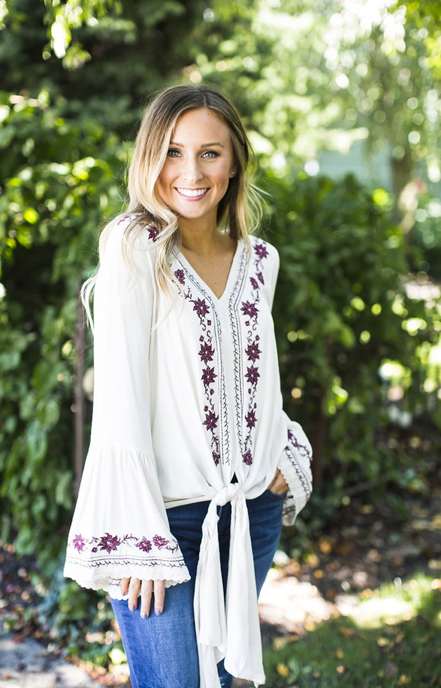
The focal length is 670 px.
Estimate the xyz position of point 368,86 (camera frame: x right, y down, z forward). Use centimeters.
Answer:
(220, -383, 990)

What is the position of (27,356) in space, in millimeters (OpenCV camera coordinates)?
(-917, 58, 3160)

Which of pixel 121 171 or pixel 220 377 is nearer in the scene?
pixel 220 377

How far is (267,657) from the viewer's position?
2.82 meters

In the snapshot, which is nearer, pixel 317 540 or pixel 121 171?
pixel 121 171

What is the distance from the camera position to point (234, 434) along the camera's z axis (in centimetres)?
176

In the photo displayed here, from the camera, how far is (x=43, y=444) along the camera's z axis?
2.93m

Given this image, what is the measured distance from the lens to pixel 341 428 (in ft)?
12.2

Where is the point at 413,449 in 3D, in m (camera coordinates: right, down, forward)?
(1.48, 0.81, 5.10)

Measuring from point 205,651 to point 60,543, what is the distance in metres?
1.69

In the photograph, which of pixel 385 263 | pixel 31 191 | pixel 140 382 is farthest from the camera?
pixel 385 263

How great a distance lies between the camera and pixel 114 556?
60.6 inches

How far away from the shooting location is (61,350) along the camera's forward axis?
306 centimetres

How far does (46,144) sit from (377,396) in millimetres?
2342

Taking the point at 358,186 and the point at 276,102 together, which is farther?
the point at 276,102

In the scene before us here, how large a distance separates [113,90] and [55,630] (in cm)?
732

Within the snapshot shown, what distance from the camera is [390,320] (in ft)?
12.7

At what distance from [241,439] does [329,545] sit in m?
2.43

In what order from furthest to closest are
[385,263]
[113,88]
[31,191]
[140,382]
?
[113,88], [385,263], [31,191], [140,382]

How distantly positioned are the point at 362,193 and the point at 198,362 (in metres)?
2.56

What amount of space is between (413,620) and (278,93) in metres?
7.89

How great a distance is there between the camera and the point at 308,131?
32.6ft

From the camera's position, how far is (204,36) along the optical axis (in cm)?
886
